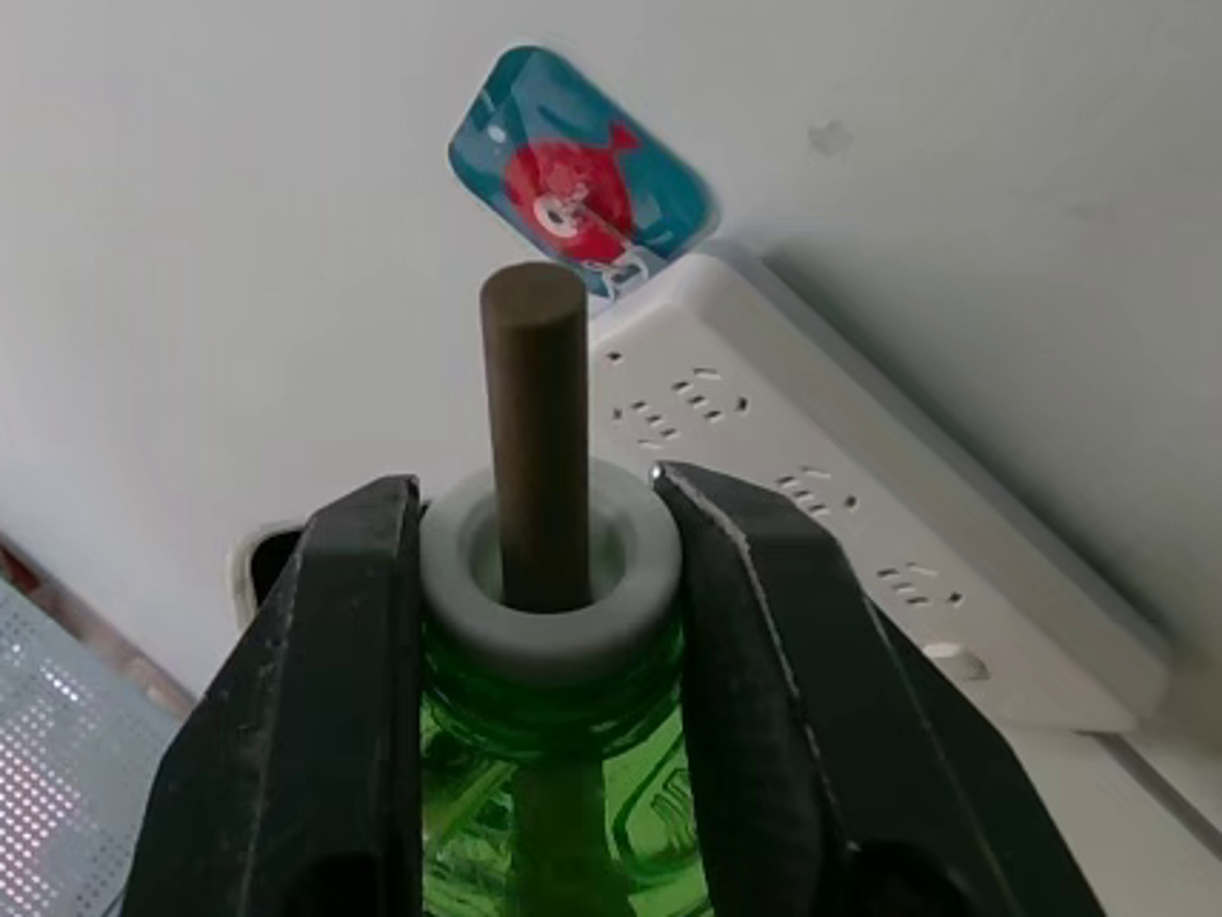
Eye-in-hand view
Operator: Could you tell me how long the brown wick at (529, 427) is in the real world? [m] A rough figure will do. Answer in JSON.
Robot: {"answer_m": 0.03}
